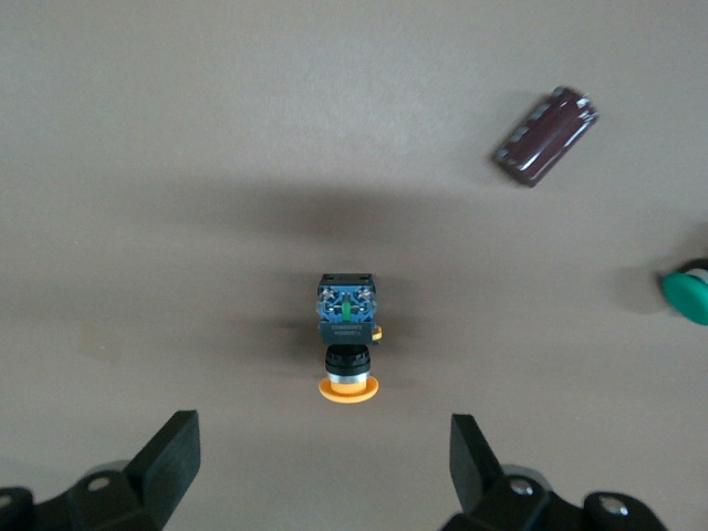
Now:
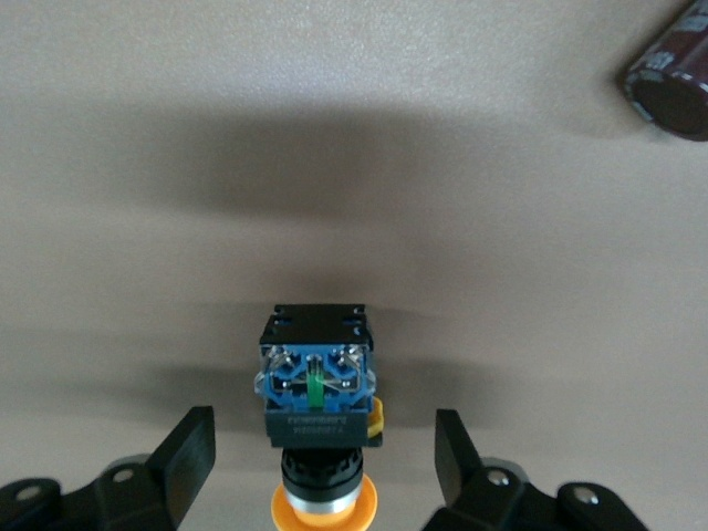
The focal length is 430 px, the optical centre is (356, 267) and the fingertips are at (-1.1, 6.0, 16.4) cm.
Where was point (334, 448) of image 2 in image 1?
[355, 344]
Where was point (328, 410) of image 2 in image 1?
[352, 322]
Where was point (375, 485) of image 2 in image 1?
[377, 380]
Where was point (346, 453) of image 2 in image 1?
[361, 350]
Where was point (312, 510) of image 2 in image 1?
[342, 381]
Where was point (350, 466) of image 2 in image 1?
[363, 357]
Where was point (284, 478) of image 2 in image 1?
[327, 366]
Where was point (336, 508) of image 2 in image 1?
[355, 380]
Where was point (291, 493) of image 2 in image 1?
[331, 373]
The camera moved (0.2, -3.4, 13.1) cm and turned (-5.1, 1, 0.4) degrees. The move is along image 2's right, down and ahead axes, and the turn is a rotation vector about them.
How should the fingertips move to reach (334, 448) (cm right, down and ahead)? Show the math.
Match in image 1: (355, 344)
Lens distortion: small
Corrected for the turn = (355, 344) rotated by (5.1, -1, -0.4) degrees = (348, 305)
Shift in y = 305 - 448 = -143 px
Pixels from centre = 305 - 267 = 38 px
Depth = (focal length * move down - pixels from centre * move ahead) / shift = (430 * (-3.4) - 38 * 13.1) / (-143) = (-1462 - 497.8) / (-143) = -1959.8 / (-143) = 13.7 cm
Right of the camera = (x - centre x) * depth / focal length = (334 - 356) * 13.7 / 430 = -0.7 cm
Down from the camera = (y - centre y) * depth / focal length = (448 - 267) * 13.7 / 430 = 5.8 cm
From the fingertips = (right, down, depth) - fingertips = (-0.7, 5.8, 13.7) - (-1.1, 6.0, 16.4) = (0.4, -0.2, -2.7) cm
Between the fingers? maybe
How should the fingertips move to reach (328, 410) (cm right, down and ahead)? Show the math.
Match in image 1: (352, 322)
Lens distortion: small
Corrected for the turn = (352, 322) rotated by (5.1, -1, -0.4) degrees = (345, 283)
Shift in y = 283 - 410 = -127 px
Pixels from centre = 283 - 267 = 16 px
Depth = (focal length * move down - pixels from centre * move ahead) / shift = (430 * (-3.4) - 16 * 13.1) / (-127) = (-1462 - 209.6) / (-127) = -1671.6 / (-127) = 13.2 cm
Right of the camera = (x - centre x) * depth / focal length = (328 - 356) * 13.2 / 430 = -0.9 cm
Down from the camera = (y - centre y) * depth / focal length = (410 - 267) * 13.2 / 430 = 4.4 cm
From the fingertips = (right, down, depth) - fingertips = (-0.9, 4.4, 13.2) - (-1.1, 6.0, 16.4) = (0.2, -1.6, -3.2) cm
Between the fingers? no
